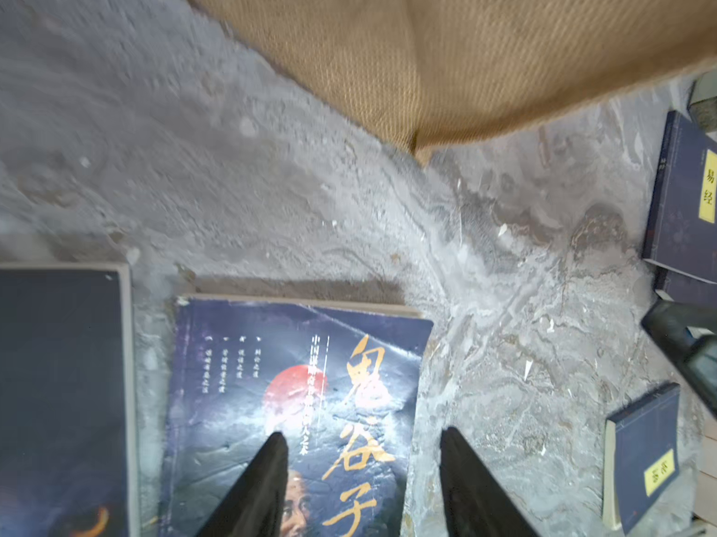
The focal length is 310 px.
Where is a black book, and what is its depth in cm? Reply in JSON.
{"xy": [682, 247], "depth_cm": 39.7}
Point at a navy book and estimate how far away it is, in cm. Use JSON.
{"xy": [309, 370], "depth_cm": 18.0}
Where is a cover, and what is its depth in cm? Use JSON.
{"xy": [31, 422], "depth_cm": 12.8}
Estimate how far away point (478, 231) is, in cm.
25.7
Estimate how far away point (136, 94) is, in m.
0.149
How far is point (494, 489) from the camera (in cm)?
6.7
